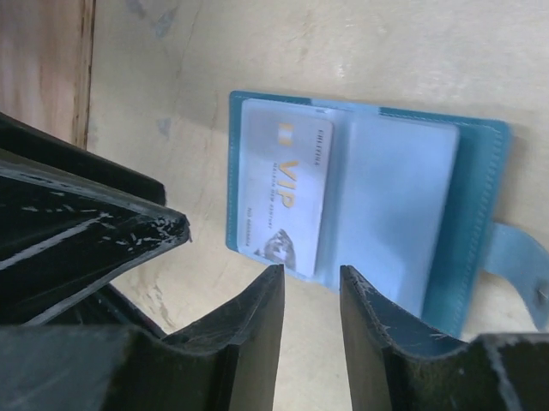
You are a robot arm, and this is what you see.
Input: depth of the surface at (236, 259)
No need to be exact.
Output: roughly 26 centimeters
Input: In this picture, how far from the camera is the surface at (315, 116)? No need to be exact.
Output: roughly 19 centimeters
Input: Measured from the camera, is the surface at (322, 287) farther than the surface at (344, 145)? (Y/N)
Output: Y
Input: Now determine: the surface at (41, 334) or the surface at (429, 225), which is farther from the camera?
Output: the surface at (429, 225)
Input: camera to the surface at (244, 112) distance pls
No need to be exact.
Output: roughly 22 centimeters
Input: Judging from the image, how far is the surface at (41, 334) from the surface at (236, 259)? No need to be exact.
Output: roughly 23 centimeters
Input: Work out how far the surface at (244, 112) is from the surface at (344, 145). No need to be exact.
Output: roughly 7 centimeters
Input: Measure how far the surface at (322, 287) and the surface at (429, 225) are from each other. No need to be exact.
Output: roughly 8 centimeters
